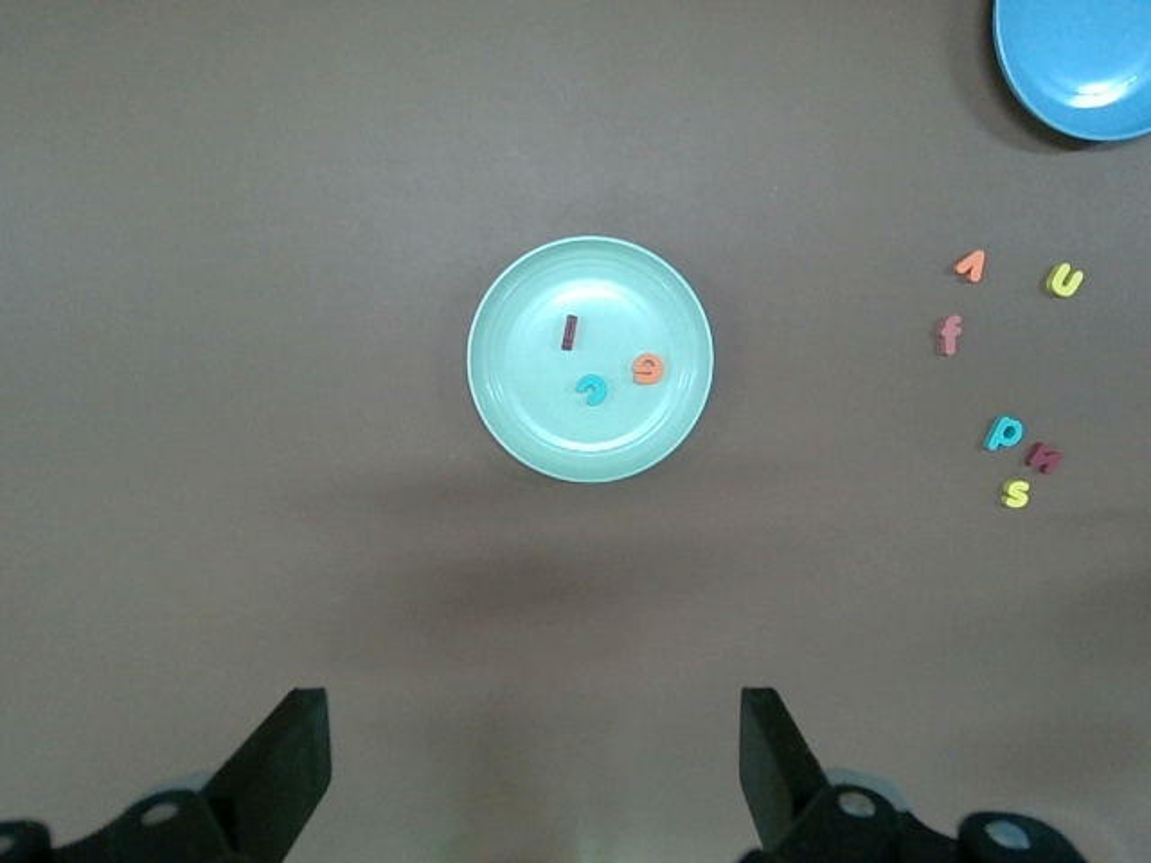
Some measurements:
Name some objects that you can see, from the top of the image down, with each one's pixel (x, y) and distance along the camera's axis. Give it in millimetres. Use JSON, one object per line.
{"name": "blue plate", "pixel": [1083, 67], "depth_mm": 559}
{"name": "yellow letter", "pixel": [1063, 283], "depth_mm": 587}
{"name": "pink letter", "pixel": [950, 328], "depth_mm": 587}
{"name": "blue plate", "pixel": [590, 358], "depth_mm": 578}
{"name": "orange letter", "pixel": [646, 369], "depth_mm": 578}
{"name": "yellow letter", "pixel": [1015, 495], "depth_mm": 617}

